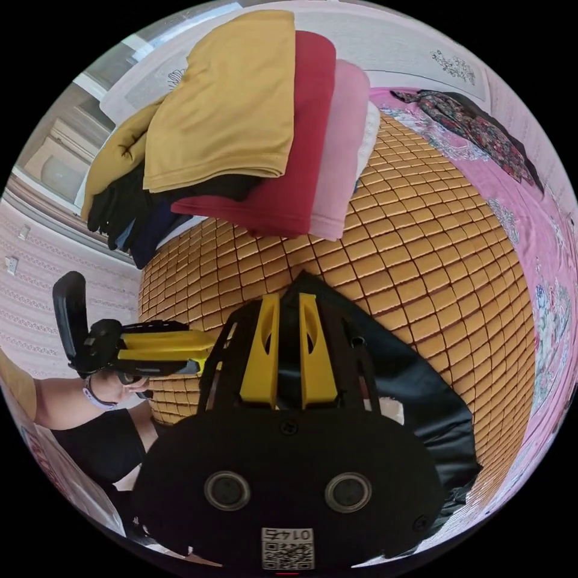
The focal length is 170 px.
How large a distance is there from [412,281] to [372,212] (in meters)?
0.117

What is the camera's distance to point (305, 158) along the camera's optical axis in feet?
0.452

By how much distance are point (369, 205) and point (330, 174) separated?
10.5cm

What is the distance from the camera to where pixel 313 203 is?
0.165 m

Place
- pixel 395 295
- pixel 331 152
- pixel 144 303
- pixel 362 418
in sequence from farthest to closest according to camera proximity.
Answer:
pixel 144 303, pixel 395 295, pixel 331 152, pixel 362 418

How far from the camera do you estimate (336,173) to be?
0.505ft

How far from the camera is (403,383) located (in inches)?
6.23

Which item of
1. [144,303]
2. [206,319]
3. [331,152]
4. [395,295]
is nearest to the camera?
[331,152]

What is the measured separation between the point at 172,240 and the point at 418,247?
52.6cm

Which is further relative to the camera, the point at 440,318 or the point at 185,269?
the point at 185,269

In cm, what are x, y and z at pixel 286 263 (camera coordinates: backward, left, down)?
(-24.3, 0.6, -4.6)

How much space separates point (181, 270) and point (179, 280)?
24mm

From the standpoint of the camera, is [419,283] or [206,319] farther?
[206,319]

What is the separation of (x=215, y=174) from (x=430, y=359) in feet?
1.091

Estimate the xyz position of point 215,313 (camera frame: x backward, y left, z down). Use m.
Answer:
(-0.264, 0.126, 0.030)

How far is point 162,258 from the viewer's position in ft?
1.202

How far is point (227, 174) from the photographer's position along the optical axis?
0.151 meters

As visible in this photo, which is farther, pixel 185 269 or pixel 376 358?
pixel 185 269

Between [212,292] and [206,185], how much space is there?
6.77 inches

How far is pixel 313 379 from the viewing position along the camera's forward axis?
0.064 m

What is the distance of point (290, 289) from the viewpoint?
0.755ft

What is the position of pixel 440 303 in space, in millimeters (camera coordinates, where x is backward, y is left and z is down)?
(-164, -192, 11)

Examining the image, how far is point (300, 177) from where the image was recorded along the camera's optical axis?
0.486ft
